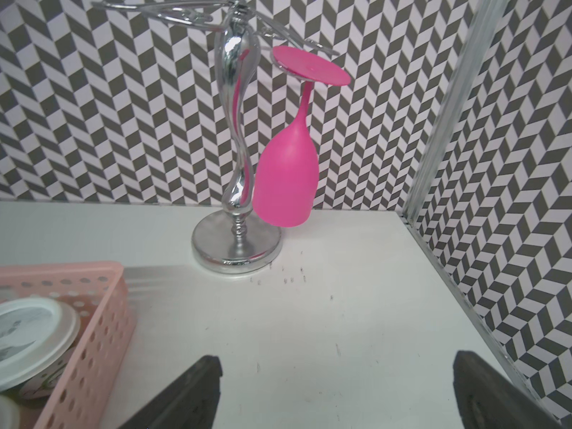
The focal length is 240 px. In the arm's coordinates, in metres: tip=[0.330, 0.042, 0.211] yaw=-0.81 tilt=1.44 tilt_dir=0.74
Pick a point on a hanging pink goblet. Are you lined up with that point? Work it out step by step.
Hanging pink goblet: pixel (285, 178)
Where the gripper would land if lowered straight down: below the image
Gap right in the image ≈ -0.043 m
Gap up in the image ≈ 0.206 m
Image right, in the arm's axes = (cos(yaw), sin(yaw)) = (cos(-0.81), sin(-0.81)) = (0.689, -0.724)
Image up, in the arm's axes = (-sin(yaw), cos(yaw)) = (0.724, 0.689)
Move = gap right × image right + gap up × image up = -0.043 × (0.689, -0.724) + 0.206 × (0.724, 0.689) = (0.120, 0.173) m
Target = tip + move = (0.330, 0.042) + (0.120, 0.173) = (0.450, 0.215) m
Length of the move = √(0.120² + 0.173²) = 0.211 m
Lined up (within 0.02 m)? 0.211 ≥ 0.02, so no
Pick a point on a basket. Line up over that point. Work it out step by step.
Basket: pixel (102, 316)
Where the gripper would land if lowered straight down: below the image
Gap right in the image ≈ -0.184 m
Gap up in the image ≈ 0.081 m
Image right, in the arm's axes = (cos(yaw), sin(yaw)) = (cos(-0.81), sin(-0.81)) = (0.689, -0.724)
Image up, in the arm's axes = (-sin(yaw), cos(yaw)) = (0.724, 0.689)
Move = gap right × image right + gap up × image up = -0.184 × (0.689, -0.724) + 0.081 × (0.724, 0.689) = (-0.068, 0.189) m
Target = tip + move = (0.330, 0.042) + (-0.068, 0.189) = (0.262, 0.231) m
Length of the move = √((-0.068)² + 0.189²) = 0.201 m
Lined up to begin with (within 0.02 m)? 0.201 ≥ 0.02, so no
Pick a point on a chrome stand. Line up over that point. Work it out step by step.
Chrome stand: pixel (236, 244)
Where the gripper would land if lowered straight down: below the image
Gap right in the image ≈ -0.122 m
Gap up in the image ≈ 0.259 m
Image right, in the arm's axes = (cos(yaw), sin(yaw)) = (cos(-0.81), sin(-0.81)) = (0.689, -0.724)
Image up, in the arm's axes = (-sin(yaw), cos(yaw)) = (0.724, 0.689)
Move = gap right × image right + gap up × image up = -0.122 × (0.689, -0.724) + 0.259 × (0.724, 0.689) = (0.103, 0.267) m
Target = tip + move = (0.330, 0.042) + (0.103, 0.267) = (0.433, 0.309) m
Length of the move = √(0.103² + 0.267²) = 0.286 m
Lined up to begin with (within 0.02 m)? 0.286 ≥ 0.02, so no
